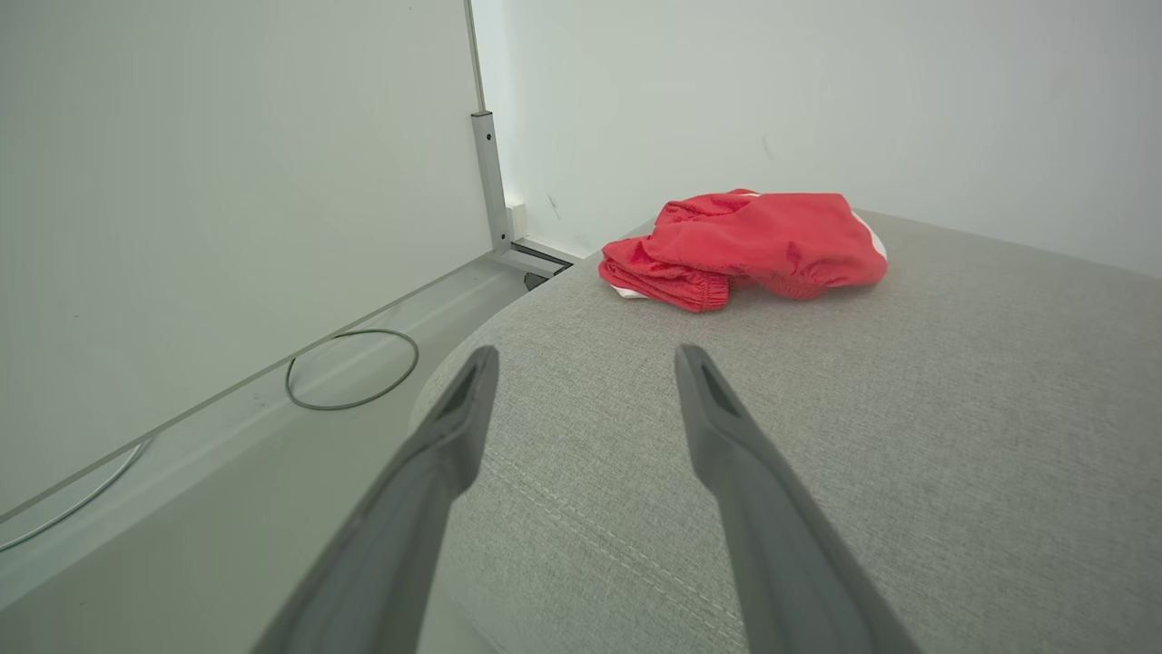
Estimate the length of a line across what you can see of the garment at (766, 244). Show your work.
True size ≈ 21.5 cm
Edges: (601, 264), (871, 232)
Apparent size = √((871 - 601)² + (264 - 232)²) = 272 px
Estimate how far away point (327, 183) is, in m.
0.692
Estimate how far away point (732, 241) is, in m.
0.291
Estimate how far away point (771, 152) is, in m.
0.665
